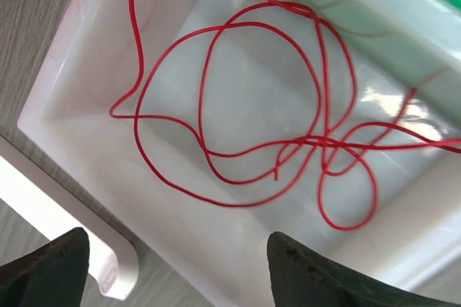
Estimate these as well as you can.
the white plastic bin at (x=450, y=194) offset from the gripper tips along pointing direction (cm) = 0.8
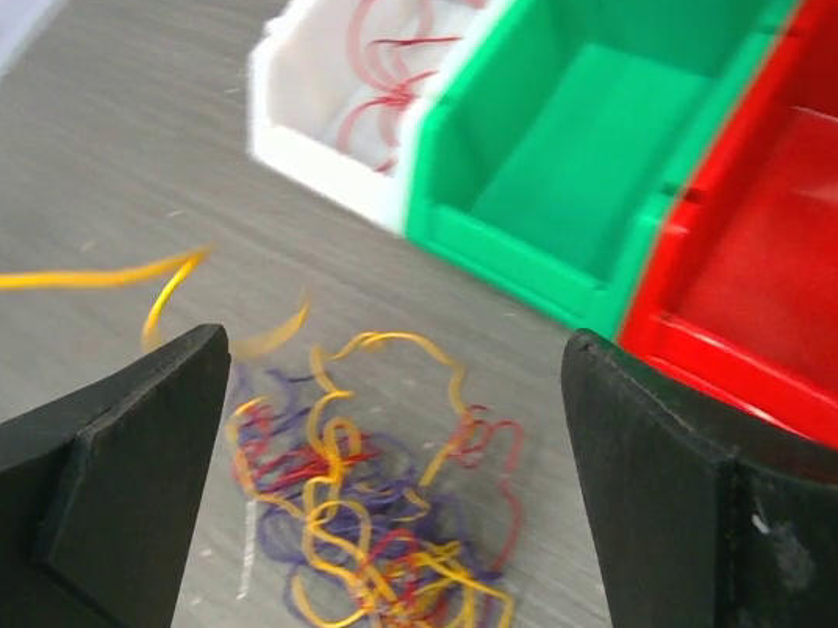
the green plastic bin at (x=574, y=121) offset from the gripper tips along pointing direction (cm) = 22.7
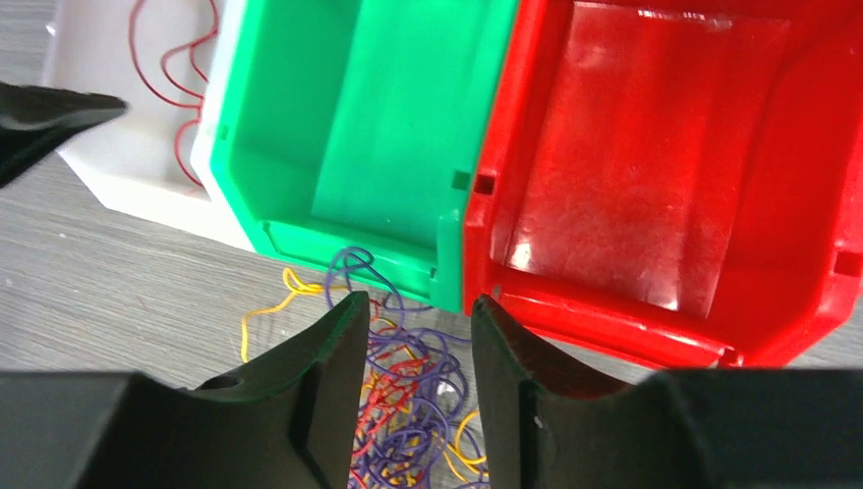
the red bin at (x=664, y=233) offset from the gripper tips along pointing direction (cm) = 5.9
